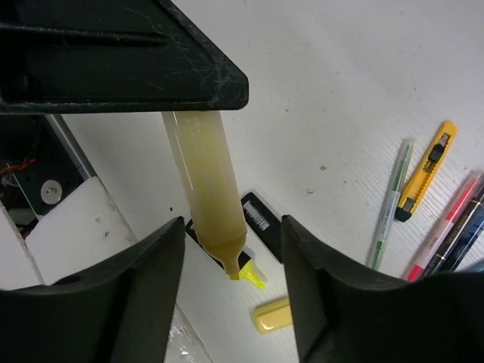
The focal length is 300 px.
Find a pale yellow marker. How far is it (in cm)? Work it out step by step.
Position in the image: (204, 174)
Edges: (190, 207), (238, 193)
Span in pixels = √((238 - 190)² + (207 - 193)²) = 50 px
Actual span ≈ 2.2 cm
Depth = focal length · actual span / span in pixels = 300 · 2.2 / 50 = 13.2 cm
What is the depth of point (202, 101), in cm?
11.1
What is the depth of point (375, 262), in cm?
27.2
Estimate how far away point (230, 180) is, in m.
0.133
